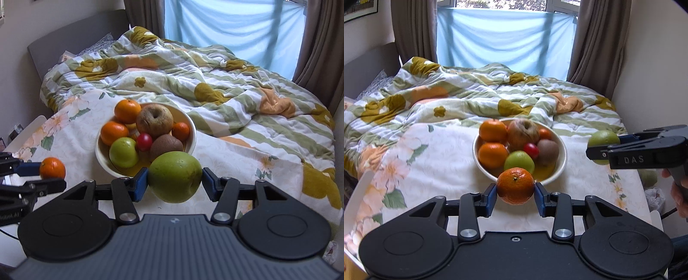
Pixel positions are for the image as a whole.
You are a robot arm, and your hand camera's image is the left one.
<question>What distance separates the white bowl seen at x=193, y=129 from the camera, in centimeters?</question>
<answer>29.5 centimeters</answer>
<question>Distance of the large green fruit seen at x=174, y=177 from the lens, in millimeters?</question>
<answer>117 millimeters</answer>
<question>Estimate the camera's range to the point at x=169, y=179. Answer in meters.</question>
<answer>0.117 meters</answer>
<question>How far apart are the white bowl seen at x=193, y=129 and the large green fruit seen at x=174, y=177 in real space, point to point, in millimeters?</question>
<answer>185 millimeters</answer>
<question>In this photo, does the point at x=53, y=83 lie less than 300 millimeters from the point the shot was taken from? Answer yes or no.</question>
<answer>no</answer>
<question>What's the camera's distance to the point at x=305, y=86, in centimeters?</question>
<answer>86.3 centimeters</answer>
